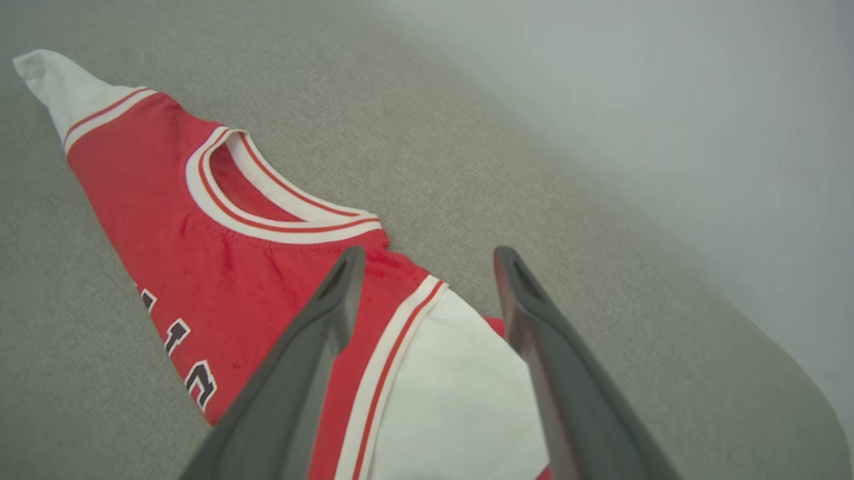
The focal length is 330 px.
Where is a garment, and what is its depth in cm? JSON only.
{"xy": [229, 242], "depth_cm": 22.7}
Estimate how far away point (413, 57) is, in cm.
41.1
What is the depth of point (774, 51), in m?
0.309
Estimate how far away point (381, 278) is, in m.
0.236
